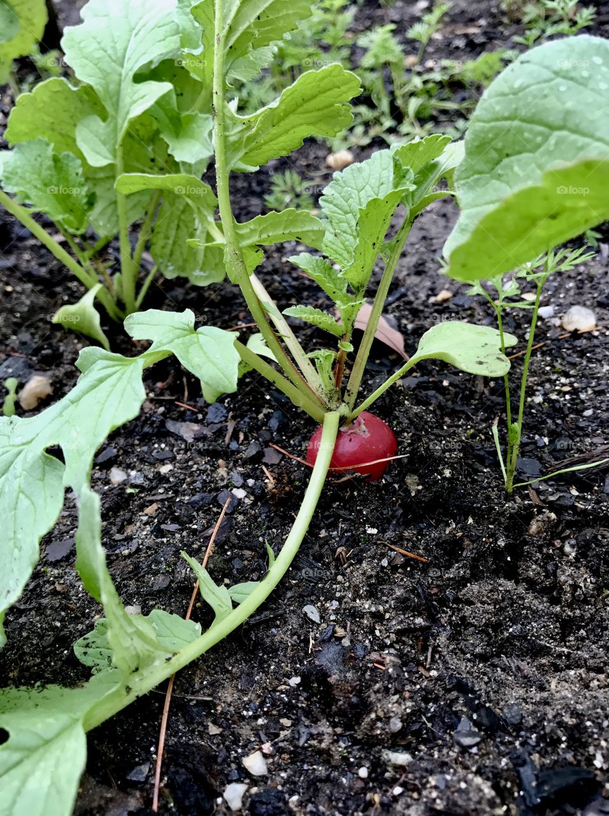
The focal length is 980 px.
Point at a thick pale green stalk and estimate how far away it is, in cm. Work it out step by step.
Position in the image: (243, 607)
Edges: (89, 729), (338, 416)
Size in pixels = √((338 - 89)² + (729 - 416)²) = 400 px
Physical size ≈ 10.3 cm
Depth = focal length × physical size / size in pixels = 980 × 10.3 / 400 = 25.2 cm
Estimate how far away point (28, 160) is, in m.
0.327
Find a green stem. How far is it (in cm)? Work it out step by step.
Position in the image: (228, 218)
Edges: (215, 6), (320, 401)
Size in pixels = √((320 - 215)² + (401 - 6)²) = 409 px
Physical size ≈ 11.8 cm
Depth = focal length × physical size / size in pixels = 980 × 11.8 / 409 = 28.3 cm
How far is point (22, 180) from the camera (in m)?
0.327
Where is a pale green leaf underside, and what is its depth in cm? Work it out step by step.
Position in the image: (300, 114)
Edges: (241, 157), (356, 76)
Size in pixels = √((356 - 241)² + (157 - 76)²) = 141 px
Physical size ≈ 4.1 cm
Depth = focal length × physical size / size in pixels = 980 × 4.1 / 141 = 28.5 cm
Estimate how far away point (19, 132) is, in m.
0.335
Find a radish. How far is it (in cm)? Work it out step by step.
Position in the image: (358, 446)
Edges: (306, 453), (396, 442)
Size in pixels = √((396 - 306)² + (453 - 442)²) = 91 px
Physical size ≈ 2.7 cm
Depth = focal length × physical size / size in pixels = 980 × 2.7 / 91 = 29.1 cm
